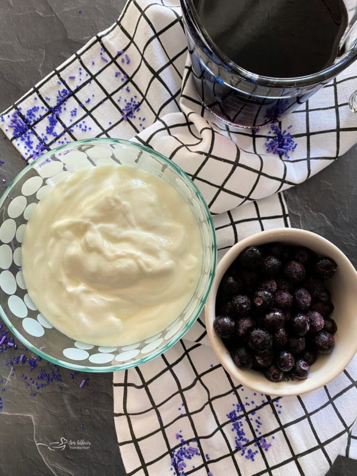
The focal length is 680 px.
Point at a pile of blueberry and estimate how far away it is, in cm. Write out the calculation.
Position in the image: (276, 309)
Opposite edges: (273, 381), (279, 243)
Span in the image = √((279 - 273)² + (381 - 243)²) = 138 px
Actual span ≈ 8.3 cm
Depth = focal length × actual span / span in the image = 680 × 8.3 / 138 = 40.9 cm
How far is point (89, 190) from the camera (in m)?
0.402
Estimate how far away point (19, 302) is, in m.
0.412
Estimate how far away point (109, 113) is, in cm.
45.6
